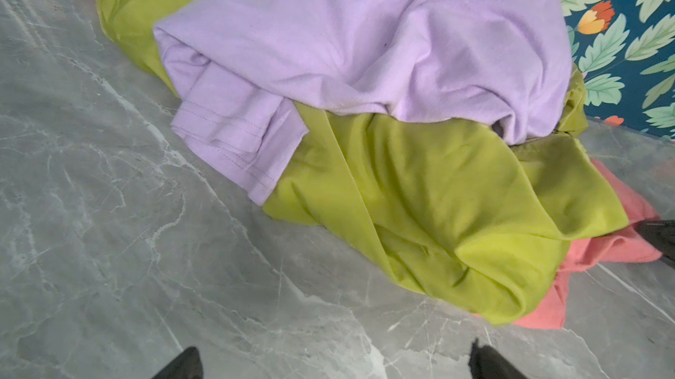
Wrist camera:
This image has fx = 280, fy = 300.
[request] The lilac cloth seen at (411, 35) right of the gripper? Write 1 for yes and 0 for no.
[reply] 1
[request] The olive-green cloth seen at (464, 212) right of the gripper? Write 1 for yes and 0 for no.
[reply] 1
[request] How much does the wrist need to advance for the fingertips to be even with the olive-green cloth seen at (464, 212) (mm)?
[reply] About 88 mm.
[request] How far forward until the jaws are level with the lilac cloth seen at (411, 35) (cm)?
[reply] Approximately 17.4 cm.
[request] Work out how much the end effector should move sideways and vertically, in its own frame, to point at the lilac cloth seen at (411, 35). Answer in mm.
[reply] Right by 54 mm and up by 100 mm.
